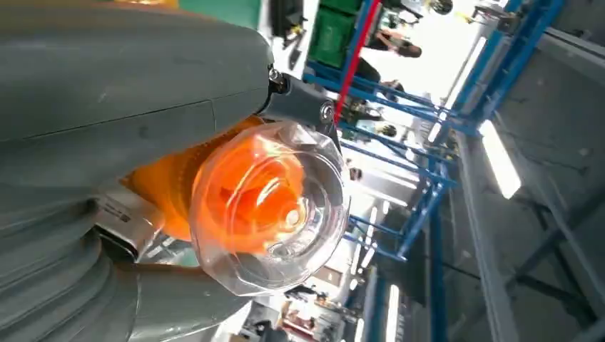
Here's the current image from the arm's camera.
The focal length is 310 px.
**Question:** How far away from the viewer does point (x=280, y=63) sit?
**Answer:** 41.0 inches

